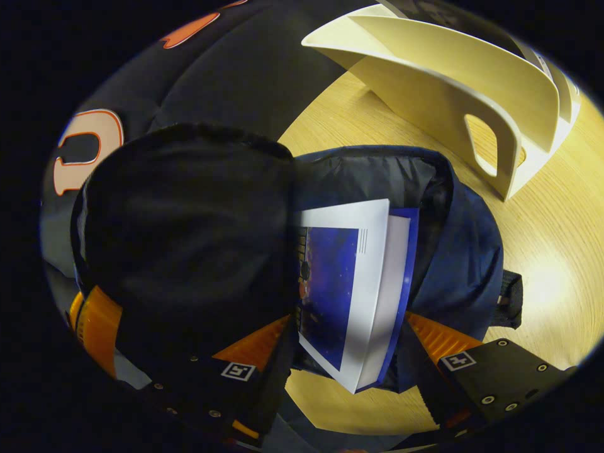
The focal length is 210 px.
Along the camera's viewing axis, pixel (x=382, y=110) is 246 millimetres out.
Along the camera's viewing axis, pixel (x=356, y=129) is 283 millimetres out.
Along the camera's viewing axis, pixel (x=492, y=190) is 130 millimetres out.
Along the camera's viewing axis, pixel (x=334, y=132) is 322 millimetres out.
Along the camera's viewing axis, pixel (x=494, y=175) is 106 millimetres out.
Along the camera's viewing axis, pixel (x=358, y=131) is 280 millimetres out.
